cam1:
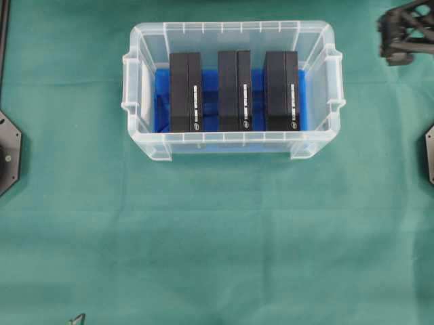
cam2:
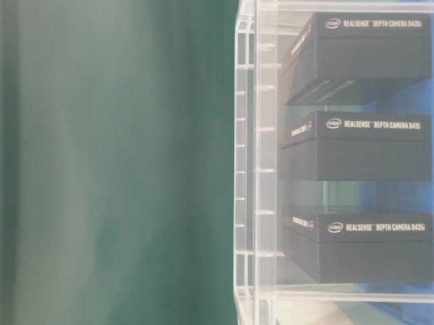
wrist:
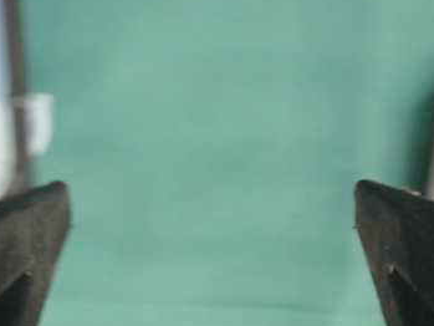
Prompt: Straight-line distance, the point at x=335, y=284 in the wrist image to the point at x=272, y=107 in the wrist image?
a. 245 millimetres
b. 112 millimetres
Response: b

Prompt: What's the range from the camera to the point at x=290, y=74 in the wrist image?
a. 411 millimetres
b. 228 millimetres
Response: a

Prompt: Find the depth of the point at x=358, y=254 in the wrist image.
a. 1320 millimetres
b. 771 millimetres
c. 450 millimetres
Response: c

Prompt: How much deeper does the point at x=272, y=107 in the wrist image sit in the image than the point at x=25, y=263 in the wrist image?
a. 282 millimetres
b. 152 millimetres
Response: a

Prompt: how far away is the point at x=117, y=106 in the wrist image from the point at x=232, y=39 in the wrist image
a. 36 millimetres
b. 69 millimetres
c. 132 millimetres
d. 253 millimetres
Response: b

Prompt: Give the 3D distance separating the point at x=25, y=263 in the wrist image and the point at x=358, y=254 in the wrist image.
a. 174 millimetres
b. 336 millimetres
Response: b

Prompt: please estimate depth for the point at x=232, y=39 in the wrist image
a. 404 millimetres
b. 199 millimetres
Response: a

